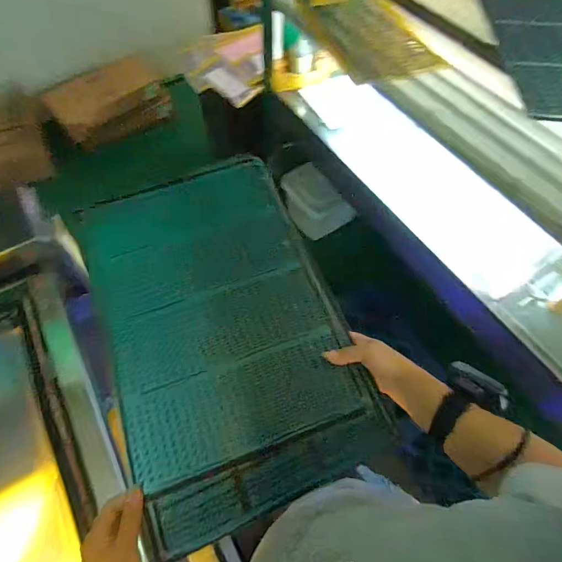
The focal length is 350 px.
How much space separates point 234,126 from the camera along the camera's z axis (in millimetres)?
1809

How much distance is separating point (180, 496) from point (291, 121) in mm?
1666

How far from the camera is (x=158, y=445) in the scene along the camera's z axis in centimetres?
45.3

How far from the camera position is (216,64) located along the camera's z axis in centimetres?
175.6

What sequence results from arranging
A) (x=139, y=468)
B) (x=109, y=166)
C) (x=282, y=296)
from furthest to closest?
1. (x=109, y=166)
2. (x=282, y=296)
3. (x=139, y=468)

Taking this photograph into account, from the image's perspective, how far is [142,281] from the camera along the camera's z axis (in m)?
0.547

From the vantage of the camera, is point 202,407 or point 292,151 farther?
point 292,151

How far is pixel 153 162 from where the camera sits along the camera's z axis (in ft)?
7.667

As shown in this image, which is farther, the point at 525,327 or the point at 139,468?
the point at 525,327

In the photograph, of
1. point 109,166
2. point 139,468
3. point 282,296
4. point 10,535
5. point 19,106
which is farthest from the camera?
point 109,166

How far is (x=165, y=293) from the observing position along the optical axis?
21.12 inches

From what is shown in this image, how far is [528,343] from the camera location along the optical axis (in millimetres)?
966

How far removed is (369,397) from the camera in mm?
496

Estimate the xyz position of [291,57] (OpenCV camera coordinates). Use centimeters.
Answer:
(3.7, -84.4, 133.3)

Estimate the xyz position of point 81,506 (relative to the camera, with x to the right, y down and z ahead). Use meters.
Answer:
(-0.302, 0.340, 0.530)

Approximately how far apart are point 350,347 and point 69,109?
7.568ft

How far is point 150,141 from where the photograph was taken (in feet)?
7.415

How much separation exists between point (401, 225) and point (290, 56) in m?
0.767

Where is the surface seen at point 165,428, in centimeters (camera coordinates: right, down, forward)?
(-15.3, 19.3, 46.2)

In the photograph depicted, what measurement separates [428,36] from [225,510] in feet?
3.511

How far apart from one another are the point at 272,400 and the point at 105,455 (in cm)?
31.9

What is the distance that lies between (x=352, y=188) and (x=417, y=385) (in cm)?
113.6

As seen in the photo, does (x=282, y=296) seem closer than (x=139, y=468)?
No
